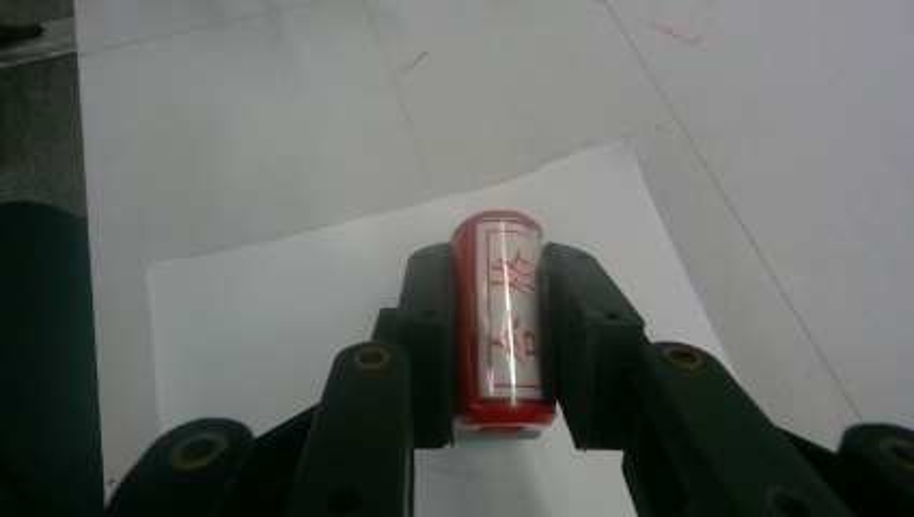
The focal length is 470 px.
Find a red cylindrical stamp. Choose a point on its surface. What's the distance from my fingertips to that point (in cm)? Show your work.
Where the fingertips would meet: at (493, 285), depth ~ 11.2 cm
Red cylindrical stamp: at (505, 403), depth ~ 7.9 cm
Ahead = object depth - fingertip depth = 7.9 - 11.2 = -3.3 cm
Right of the fingertips ~ -0.1 cm
Down from the fingertips ~ 1.8 cm
Total distance = sqrt(ahead**2 + right**2 + down**2) = sqrt((-3.3)**2 + (-0.1)**2 + 1.8**2) = 3.8 cm
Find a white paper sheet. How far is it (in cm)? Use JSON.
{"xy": [264, 306], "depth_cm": 13.7}
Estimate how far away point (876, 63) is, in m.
0.178
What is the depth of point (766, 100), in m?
0.171
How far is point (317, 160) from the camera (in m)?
0.157
